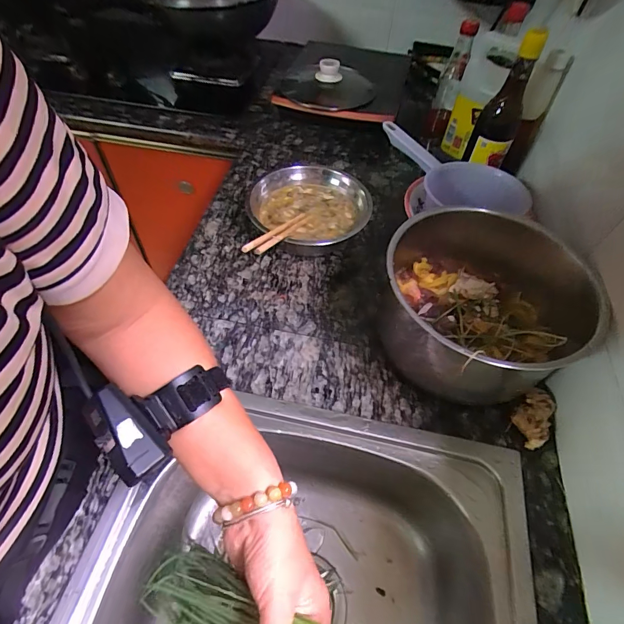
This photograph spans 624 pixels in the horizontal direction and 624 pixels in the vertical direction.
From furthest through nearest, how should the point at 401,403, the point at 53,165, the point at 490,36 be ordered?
the point at 490,36
the point at 401,403
the point at 53,165

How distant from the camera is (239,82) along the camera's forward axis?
840mm

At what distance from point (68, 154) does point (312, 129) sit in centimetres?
66.8

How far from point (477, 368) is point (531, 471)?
12.7cm

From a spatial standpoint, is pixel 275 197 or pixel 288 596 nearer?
pixel 288 596

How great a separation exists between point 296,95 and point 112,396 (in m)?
0.732

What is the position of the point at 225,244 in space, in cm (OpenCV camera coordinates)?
(-13.8, -10.9, 61.0)

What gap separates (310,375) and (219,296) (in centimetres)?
18.0

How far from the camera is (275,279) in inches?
22.68

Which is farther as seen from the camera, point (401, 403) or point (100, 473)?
point (401, 403)

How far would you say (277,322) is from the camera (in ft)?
1.744

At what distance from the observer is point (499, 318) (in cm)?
48.7

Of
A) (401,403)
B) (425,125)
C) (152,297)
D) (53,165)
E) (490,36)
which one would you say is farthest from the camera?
(425,125)

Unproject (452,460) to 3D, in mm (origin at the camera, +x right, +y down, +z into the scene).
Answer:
(159, 168, 429)

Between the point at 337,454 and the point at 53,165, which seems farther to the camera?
the point at 337,454

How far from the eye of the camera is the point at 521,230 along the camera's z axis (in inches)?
19.20

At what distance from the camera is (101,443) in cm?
26.9

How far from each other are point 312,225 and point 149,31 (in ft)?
1.978

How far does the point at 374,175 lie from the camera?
744mm

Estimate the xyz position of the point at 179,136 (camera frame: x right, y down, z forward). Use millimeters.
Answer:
(-276, -365, 794)

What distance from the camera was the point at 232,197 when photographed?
0.684 meters

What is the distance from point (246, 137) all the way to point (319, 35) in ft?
1.177

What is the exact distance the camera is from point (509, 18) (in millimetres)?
634
